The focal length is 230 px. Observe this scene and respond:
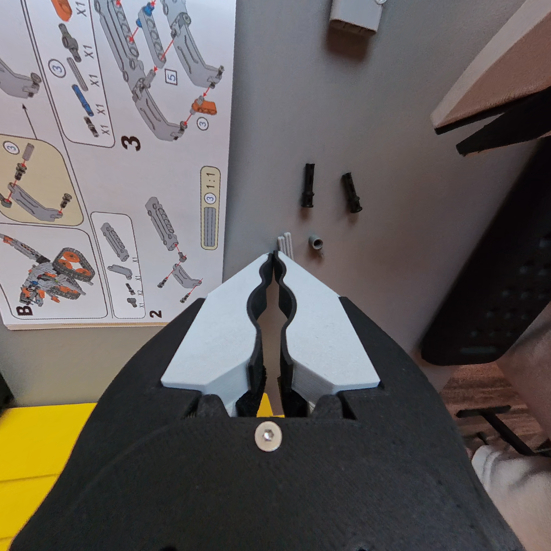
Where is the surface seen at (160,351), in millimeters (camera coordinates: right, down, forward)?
(-37, 24, 74)

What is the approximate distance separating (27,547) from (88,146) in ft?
0.410

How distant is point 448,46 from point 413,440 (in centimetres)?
17.8

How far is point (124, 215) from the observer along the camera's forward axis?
120 millimetres

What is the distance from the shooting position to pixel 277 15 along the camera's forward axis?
0.331 ft

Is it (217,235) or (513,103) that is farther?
(217,235)

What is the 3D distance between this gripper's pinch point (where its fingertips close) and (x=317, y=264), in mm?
34

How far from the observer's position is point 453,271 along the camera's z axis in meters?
0.195

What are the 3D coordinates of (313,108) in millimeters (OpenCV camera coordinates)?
(20, -87, 120)

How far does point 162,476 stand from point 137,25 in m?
0.137

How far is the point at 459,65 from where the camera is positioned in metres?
0.124

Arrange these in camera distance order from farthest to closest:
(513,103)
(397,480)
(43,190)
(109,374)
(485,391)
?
(485,391), (109,374), (43,190), (513,103), (397,480)

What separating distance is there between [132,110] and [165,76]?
1.9 centimetres

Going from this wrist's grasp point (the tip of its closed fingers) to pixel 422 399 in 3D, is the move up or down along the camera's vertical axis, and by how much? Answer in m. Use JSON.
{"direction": "down", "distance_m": 0.047}

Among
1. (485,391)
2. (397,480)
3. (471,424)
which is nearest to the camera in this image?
(397,480)

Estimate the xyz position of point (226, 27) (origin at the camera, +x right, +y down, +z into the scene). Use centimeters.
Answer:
(-1.9, -9.5, 8.8)

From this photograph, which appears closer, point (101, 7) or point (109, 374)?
point (101, 7)

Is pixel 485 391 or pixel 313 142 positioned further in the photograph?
pixel 485 391

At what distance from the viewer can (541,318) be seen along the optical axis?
0.717 feet

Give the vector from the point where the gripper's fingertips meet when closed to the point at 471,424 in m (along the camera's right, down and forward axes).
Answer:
(1.679, 1.285, 1.825)

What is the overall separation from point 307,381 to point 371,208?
0.126m

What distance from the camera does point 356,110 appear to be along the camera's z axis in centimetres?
12.4

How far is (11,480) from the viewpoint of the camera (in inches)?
5.11

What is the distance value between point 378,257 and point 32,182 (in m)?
0.202

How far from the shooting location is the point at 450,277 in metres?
0.197

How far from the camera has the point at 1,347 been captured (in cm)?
14.6

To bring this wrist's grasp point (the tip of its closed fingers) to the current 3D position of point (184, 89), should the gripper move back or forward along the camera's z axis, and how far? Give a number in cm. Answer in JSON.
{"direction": "back", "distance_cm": 5.8}
